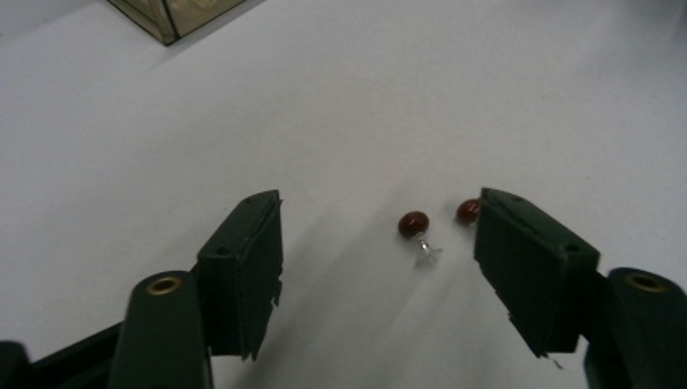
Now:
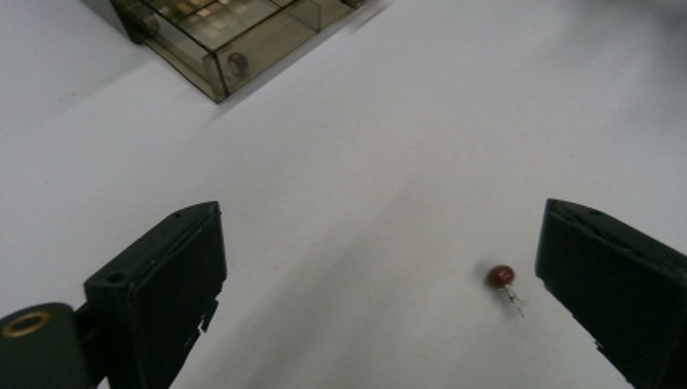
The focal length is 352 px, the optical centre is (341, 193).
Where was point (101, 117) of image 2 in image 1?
[32, 58]
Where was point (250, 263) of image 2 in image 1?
[197, 203]
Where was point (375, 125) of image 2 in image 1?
[338, 68]
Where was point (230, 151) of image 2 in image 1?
[180, 92]
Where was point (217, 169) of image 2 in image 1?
[164, 110]
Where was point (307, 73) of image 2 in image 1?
[266, 18]
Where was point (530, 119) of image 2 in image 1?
[500, 63]
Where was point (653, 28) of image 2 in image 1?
out of view
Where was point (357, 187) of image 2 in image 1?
[317, 127]
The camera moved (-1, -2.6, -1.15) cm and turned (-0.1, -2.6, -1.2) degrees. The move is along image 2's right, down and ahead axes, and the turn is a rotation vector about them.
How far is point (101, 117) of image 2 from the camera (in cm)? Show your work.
In image 1: (32, 58)
Lens distortion: small
With the camera's turn undone = (32, 58) rotated by (0.1, 2.6, 1.2) degrees = (62, 56)
Disparity in y = 56 − 117 = -61 px
Pixels from centre = 56 − 193 = -137 px
Depth = (focal length × move down − pixels from centre × move ahead) ÷ disparity = (352 × (-2.6) − (-137) × (-1.15)) ÷ (-61) = (-915.2 − 157.55) ÷ (-61) = -1072.75 ÷ (-61) = 17.6 cm
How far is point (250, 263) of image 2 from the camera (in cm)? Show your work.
In image 1: (197, 203)
Lens distortion: small
With the camera's turn undone = (197, 203) rotated by (0.1, 2.6, 1.2) degrees = (215, 199)
Disparity in y = 199 − 263 = -64 px
Pixels from centre = 199 − 193 = 6 px
Depth = (focal length × move down − pixels from centre × move ahead) ÷ disparity = (352 × (-2.6) − 6 × (-1.15)) ÷ (-64) = (-915.2 − (-6.9)) ÷ (-64) = -908.3 ÷ (-64) = 14.2 cm
